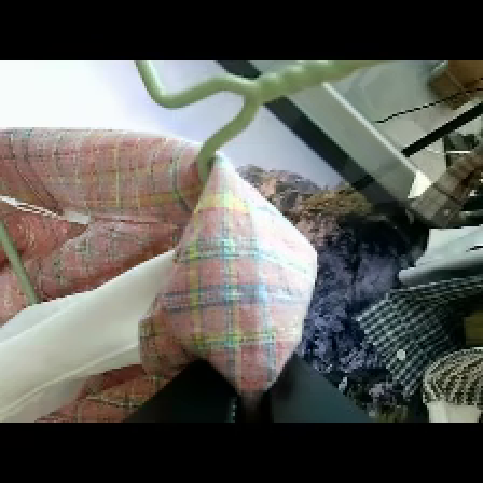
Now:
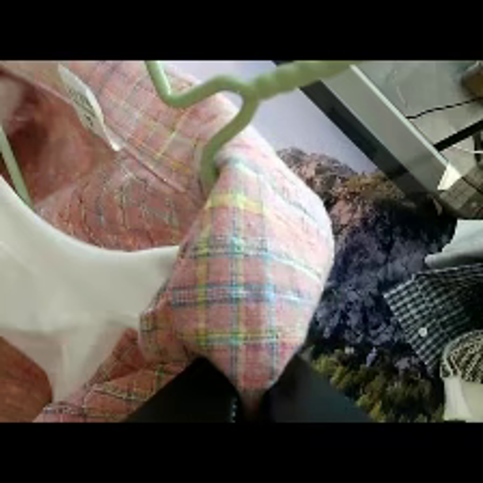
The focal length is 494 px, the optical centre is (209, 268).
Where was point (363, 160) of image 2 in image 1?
[327, 173]
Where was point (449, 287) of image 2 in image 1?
[426, 305]
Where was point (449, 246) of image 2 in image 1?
[423, 260]
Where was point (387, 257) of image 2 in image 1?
[354, 277]
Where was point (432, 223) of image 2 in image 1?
[401, 236]
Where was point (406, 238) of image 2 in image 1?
[374, 255]
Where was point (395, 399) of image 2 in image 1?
hidden
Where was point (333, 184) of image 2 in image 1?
[293, 202]
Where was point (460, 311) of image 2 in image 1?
[439, 330]
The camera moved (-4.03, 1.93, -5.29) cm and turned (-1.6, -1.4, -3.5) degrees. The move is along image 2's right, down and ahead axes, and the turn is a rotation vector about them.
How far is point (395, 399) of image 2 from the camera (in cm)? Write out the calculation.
In image 1: hidden, so can't triangulate
Depth by eye ≈ 59.8 cm
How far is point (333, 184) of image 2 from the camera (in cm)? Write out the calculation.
In image 1: (293, 202)
Lens distortion: small
Without the rotation = (293, 202) rotated by (1.6, 1.4, 3.5) degrees = (310, 193)
Shift in x = 310 - 333 = -23 px
Pixels from centre = 310 - 209 = 101 px
Depth = (focal length × move right - pixels from centre × move ahead) / shift = (494 × (-4.03) - 101 × (-5.29)) / (-23) = (-1990.82 - (-534.29)) / (-23) = -1456.53 / (-23) = 63.3 cm
